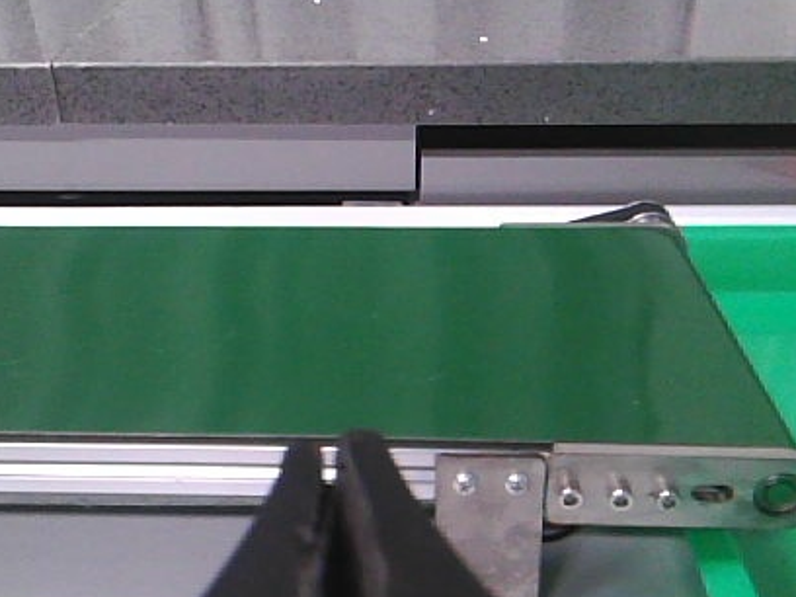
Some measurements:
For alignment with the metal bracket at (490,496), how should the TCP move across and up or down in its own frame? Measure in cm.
right by 4.7 cm, down by 10.5 cm
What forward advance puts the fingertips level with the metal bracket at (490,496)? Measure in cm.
15.4 cm
